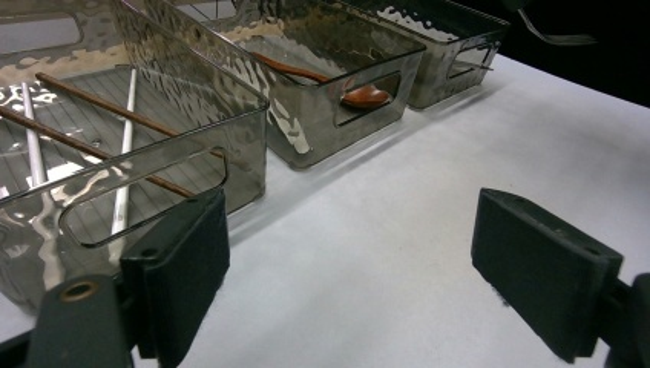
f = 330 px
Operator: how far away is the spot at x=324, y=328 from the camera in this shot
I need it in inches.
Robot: 7.2
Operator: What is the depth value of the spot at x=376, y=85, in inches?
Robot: 13.7
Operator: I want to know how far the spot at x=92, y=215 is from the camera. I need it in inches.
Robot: 8.5
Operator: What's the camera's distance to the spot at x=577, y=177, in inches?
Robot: 12.4
